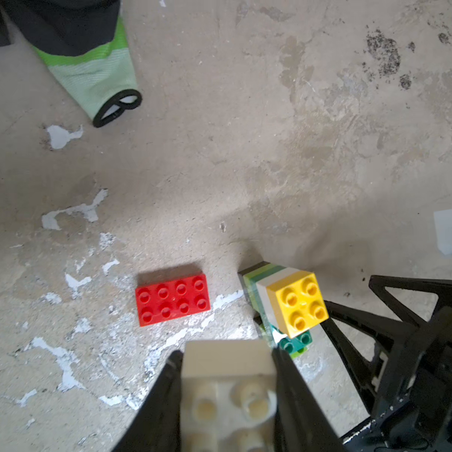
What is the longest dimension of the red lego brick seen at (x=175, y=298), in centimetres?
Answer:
About 6.3 cm, I think.
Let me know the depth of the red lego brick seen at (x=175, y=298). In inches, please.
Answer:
The red lego brick seen at (x=175, y=298) sits about 9.0 in away.
